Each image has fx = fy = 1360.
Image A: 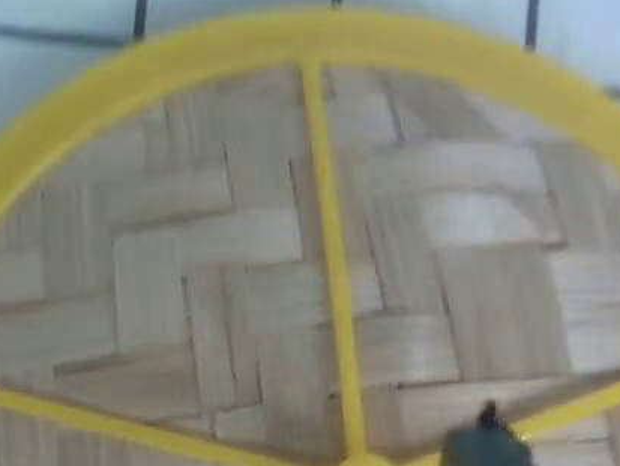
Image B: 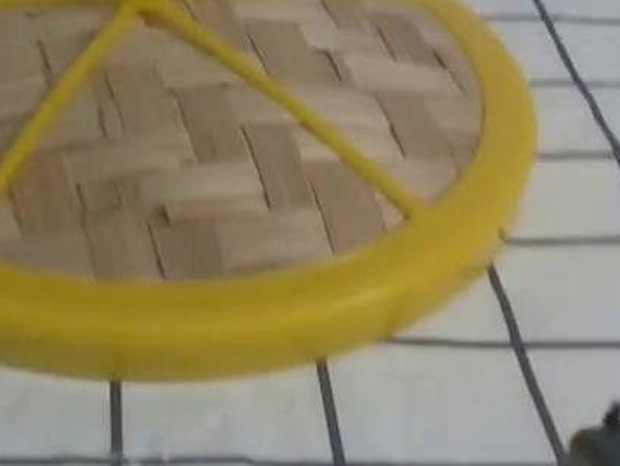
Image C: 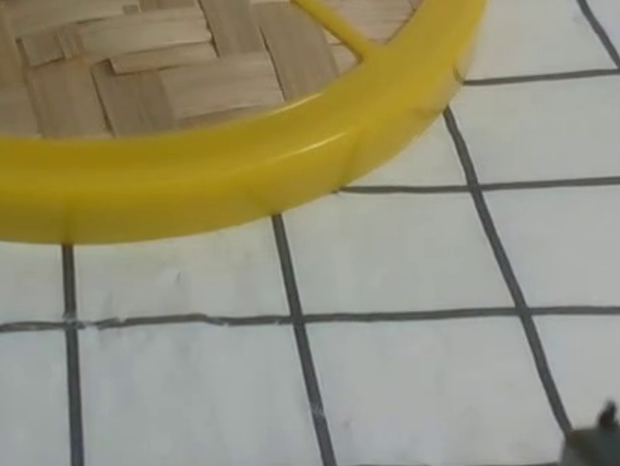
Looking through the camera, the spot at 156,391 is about 27 centimeters away.
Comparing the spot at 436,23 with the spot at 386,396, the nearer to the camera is the spot at 386,396.
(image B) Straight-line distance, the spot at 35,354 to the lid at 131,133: 7 centimeters.
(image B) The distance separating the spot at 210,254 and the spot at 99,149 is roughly 4 centimeters.
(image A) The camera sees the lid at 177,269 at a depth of 31 centimeters.
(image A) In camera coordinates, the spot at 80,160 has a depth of 32 centimeters.
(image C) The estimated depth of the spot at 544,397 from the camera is 28 centimeters.
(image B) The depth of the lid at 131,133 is 34 centimeters.
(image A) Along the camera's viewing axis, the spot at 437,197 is 32 centimeters out.
